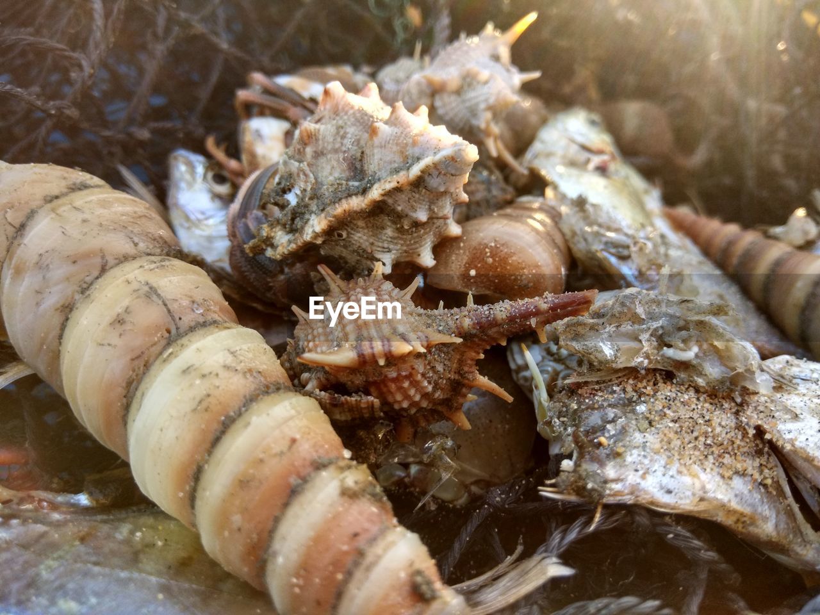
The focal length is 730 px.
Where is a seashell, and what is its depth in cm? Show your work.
Position in the image: (407, 351)
Edge pixels: (287, 371), (589, 304)
Size in the image = sqrt((589 - 287)^2 + (371 - 304)^2) = 309 px
Real size: about 5.8 cm
Depth = focal length * real size / size in the image = 730 * 5.8 / 309 = 13.7 cm
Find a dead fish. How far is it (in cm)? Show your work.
Position in the image: (630, 225)
Edge pixels: (537, 137), (769, 356)
Size in the image = sqrt((769 - 537)^2 + (356 - 137)^2) = 319 px
Real size: about 8.2 cm
Depth = focal length * real size / size in the image = 730 * 8.2 / 319 = 18.8 cm
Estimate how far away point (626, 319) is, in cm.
14.6
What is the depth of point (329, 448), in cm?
12.1
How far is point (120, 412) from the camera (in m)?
0.130
